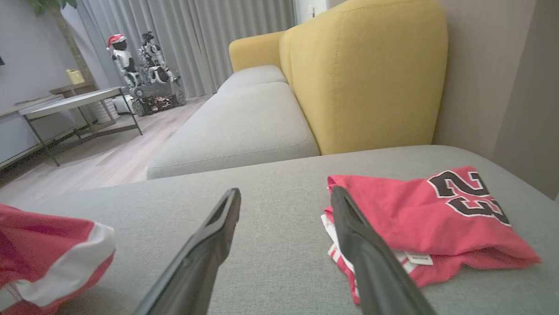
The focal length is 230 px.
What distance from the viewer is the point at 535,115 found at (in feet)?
1.439

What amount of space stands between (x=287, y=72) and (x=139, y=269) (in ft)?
6.047

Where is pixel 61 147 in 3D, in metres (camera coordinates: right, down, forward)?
(-2.355, -0.115, 2.415)

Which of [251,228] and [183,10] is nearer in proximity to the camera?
[251,228]

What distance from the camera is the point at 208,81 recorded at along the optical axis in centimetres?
371.9

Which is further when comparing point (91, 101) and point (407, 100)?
point (91, 101)

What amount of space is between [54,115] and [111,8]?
1.900 metres

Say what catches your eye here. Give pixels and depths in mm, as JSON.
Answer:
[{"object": "low table", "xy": [75, 101], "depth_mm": 1852}, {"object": "yellow backrest", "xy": [364, 70], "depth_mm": 546}, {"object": "folded jersey", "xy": [430, 218], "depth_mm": 254}]

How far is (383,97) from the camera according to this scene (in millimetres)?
571

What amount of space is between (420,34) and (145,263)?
2.259 feet

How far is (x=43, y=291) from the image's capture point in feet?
0.625

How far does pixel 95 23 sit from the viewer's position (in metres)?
3.278

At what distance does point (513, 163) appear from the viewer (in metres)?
0.477

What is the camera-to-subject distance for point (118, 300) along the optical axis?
254 millimetres

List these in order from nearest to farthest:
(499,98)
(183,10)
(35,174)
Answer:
1. (499,98)
2. (35,174)
3. (183,10)

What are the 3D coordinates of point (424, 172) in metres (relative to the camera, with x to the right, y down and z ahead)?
(0.258, 0.027, 0.397)

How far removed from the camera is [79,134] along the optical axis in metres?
2.543

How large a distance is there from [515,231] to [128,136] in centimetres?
280.5
